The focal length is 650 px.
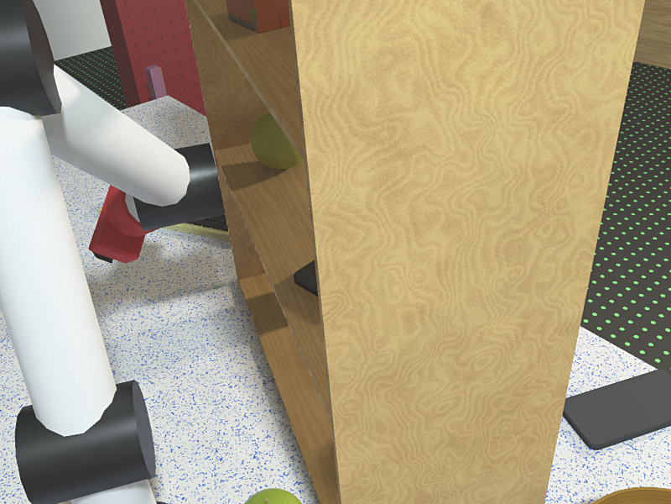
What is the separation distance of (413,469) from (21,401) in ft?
1.771

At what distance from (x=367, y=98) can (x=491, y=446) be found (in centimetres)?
34.3

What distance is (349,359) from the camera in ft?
1.442

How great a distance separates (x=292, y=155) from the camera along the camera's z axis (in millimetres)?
771

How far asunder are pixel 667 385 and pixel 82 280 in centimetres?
65.3

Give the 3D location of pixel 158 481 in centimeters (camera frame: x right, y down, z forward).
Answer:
(-19.2, 24.9, 70.6)

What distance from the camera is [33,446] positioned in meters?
0.478

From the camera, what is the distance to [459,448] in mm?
538

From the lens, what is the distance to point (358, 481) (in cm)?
51.6

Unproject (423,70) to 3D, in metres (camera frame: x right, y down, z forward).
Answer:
(0.046, -0.096, 0.343)

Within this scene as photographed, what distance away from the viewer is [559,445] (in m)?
0.710

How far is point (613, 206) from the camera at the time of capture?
254.4 centimetres

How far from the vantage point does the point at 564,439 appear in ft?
2.350

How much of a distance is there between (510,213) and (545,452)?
0.276 m

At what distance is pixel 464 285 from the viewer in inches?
17.24

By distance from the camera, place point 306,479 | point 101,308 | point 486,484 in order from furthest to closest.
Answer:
point 101,308 > point 306,479 > point 486,484

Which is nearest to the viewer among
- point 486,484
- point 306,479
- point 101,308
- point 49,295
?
point 49,295

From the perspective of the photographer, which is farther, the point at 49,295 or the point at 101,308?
the point at 101,308

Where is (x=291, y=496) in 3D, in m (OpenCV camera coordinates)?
(-0.042, 0.232, 0.619)

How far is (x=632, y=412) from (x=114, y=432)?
1.829 ft

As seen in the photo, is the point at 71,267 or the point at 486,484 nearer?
the point at 71,267

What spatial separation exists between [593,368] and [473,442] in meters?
0.330

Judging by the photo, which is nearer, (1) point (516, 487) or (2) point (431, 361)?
(2) point (431, 361)
